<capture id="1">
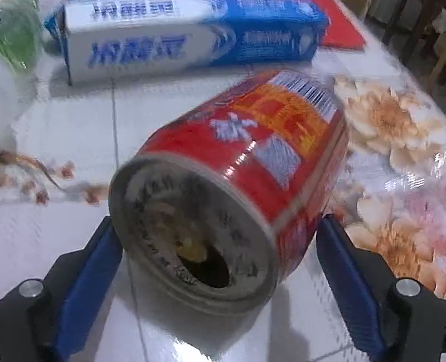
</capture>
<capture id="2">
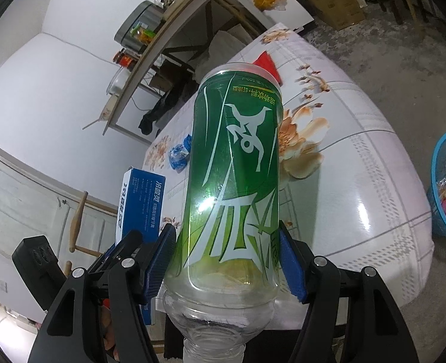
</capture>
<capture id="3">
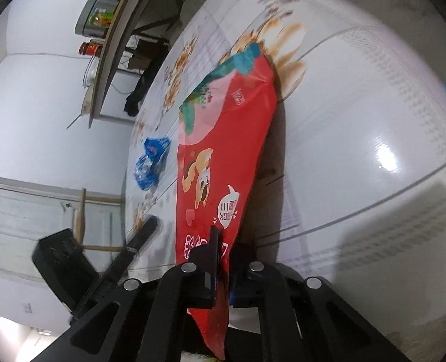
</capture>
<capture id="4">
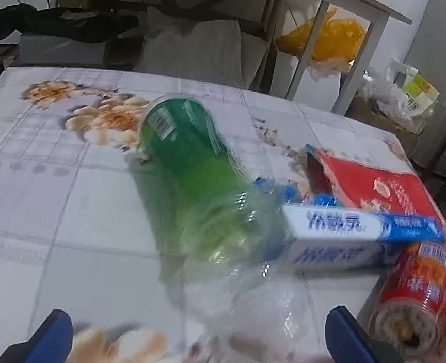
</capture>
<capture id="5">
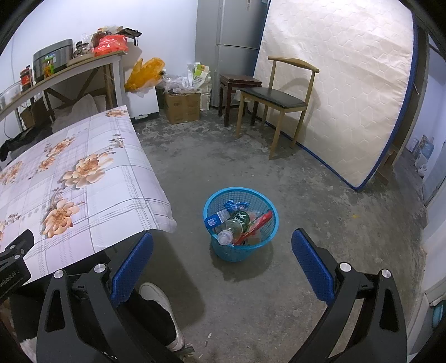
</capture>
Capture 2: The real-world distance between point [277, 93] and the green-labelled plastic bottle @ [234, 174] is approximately 75 mm.
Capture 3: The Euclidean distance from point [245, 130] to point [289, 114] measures 31 mm.
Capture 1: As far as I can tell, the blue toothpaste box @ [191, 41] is 211 mm from the camera.
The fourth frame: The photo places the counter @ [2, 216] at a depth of 210 mm.
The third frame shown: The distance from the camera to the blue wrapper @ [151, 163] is 259 mm.
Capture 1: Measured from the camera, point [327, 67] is 280 mm away.
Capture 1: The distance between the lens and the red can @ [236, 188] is 87 mm.
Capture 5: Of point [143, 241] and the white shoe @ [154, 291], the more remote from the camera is the white shoe @ [154, 291].
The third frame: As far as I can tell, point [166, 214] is 230 mm from the camera.
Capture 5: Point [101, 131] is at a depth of 389 mm.
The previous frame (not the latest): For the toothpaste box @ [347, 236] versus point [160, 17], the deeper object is point [160, 17].
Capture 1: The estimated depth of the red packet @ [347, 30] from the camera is 322 mm.
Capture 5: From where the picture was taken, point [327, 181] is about 1057 mm away.
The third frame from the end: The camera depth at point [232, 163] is 123 mm.
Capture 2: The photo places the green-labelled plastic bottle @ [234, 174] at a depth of 97 mm.
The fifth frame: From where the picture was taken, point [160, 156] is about 1120 mm away.
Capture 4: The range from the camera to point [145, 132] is 273 mm.
